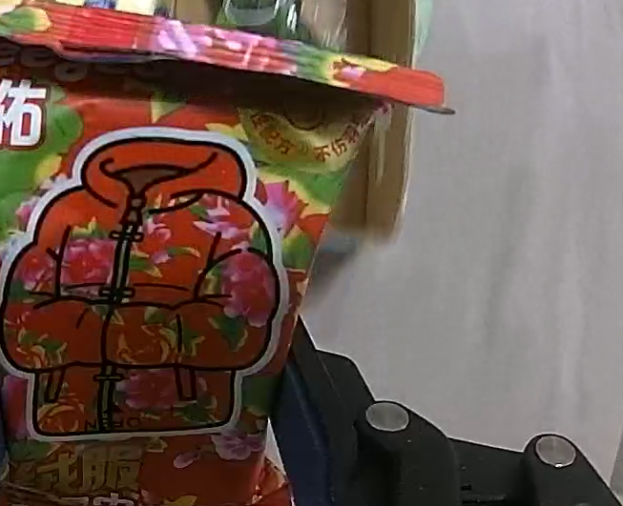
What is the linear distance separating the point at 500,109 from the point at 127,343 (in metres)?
0.318

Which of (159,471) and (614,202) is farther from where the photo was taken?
(614,202)

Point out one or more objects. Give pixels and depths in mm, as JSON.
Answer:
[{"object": "red floral snack bag", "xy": [136, 269], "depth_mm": 85}]

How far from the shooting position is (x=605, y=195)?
35.9cm

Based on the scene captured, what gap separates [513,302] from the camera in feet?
1.157

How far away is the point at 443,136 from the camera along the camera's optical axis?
0.350 meters

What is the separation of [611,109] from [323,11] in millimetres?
209

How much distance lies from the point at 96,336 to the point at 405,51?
0.728ft

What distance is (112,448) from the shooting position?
0.316ft

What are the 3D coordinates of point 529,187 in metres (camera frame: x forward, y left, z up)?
(0.353, -0.140, 0.035)

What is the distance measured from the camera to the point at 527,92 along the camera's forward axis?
353mm

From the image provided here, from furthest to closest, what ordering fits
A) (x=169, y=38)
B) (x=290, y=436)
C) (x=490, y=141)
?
(x=490, y=141) > (x=290, y=436) > (x=169, y=38)

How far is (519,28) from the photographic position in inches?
13.92

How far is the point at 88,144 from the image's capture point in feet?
0.253

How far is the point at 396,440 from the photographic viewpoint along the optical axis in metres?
0.082

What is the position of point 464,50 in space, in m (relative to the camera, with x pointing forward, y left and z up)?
(0.351, -0.102, 0.121)

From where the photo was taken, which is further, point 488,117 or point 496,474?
point 488,117

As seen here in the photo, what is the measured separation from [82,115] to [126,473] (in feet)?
0.212
